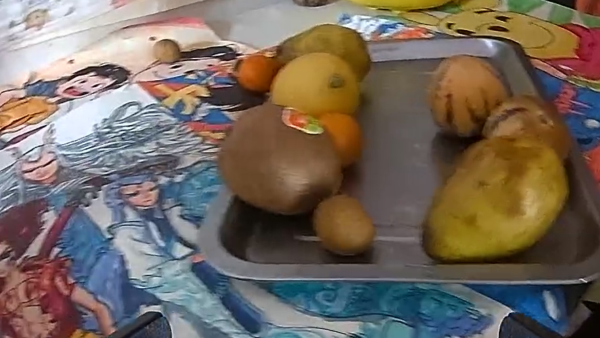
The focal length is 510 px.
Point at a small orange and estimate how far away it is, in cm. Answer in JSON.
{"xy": [258, 71], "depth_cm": 39.8}
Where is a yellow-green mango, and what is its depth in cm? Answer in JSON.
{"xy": [499, 201], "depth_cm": 20.4}
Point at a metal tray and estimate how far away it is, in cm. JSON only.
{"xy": [397, 160], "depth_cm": 30.8}
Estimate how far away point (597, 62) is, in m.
0.46
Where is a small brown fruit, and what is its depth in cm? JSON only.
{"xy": [166, 48], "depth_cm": 47.2}
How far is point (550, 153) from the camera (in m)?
0.21
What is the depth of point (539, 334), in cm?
10.5
